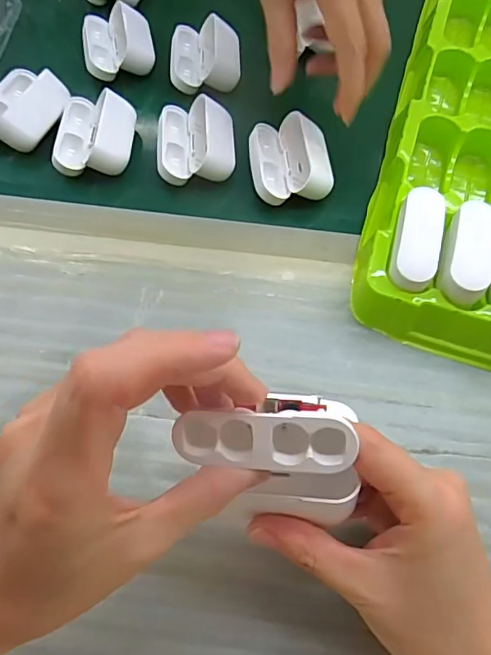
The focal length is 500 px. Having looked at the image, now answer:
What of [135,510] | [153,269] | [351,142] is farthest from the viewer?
[351,142]

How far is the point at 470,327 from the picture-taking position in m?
0.278

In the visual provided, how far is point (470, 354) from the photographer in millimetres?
289

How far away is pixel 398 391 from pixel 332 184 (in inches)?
5.84

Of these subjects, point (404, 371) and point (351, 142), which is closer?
point (404, 371)

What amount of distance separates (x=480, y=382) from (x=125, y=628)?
8.80 inches

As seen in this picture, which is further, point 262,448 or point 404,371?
point 404,371

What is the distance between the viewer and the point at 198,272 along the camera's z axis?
31.5 centimetres

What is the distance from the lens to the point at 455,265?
0.885 ft

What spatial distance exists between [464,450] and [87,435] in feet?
0.713

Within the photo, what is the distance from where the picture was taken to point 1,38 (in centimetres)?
40.6

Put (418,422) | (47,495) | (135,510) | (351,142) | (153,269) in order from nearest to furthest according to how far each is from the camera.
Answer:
(47,495) < (135,510) < (418,422) < (153,269) < (351,142)

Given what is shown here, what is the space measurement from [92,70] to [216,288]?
0.219m

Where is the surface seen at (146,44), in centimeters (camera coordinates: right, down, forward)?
(-7.8, -22.3, 39.5)

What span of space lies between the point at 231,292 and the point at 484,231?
5.84 inches

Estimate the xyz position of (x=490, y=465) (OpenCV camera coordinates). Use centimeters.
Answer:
(13.0, 7.3, 26.5)

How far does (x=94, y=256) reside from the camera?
0.319 meters

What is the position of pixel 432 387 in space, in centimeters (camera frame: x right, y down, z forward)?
(10.6, 3.4, 28.4)

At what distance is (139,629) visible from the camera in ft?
0.738

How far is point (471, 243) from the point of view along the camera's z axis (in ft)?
0.903

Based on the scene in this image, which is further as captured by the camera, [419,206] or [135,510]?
[419,206]

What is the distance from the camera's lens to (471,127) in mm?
346

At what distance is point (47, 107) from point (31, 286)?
146 mm
